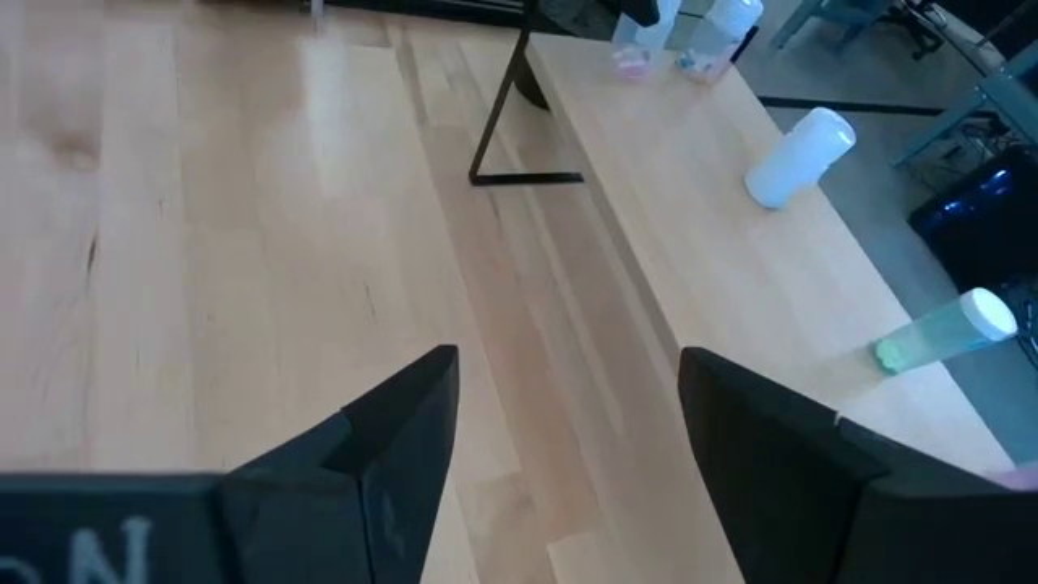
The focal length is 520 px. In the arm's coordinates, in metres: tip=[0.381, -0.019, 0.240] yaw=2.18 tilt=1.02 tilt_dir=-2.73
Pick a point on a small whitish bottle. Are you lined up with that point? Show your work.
Small whitish bottle: pixel (701, 54)
Going straight down, the gripper lands at: (405, 557)
Offset right in the picture ≈ 0.157 m
Offset up in the picture ≈ 0.328 m
Picture right, in the arm's axes = (cos(yaw), sin(yaw)) = (cos(2.18), sin(2.18)) = (-0.572, 0.820)
Picture up, in the arm's axes = (-sin(yaw), cos(yaw)) = (-0.820, -0.572)
Move = offset right * picture right + offset up * picture up = 0.157 * (-0.572, 0.820) + 0.328 * (-0.820, -0.572) = (-0.359, -0.059) m
New position = tip + move = (0.381, -0.019) + (-0.359, -0.059) = (0.022, -0.078) m
Length of the move = sqrt((-0.359)^2 + (-0.059)^2) = 0.364 m
Lined up (within 0.02 m)? 0.364 >= 0.02, so no
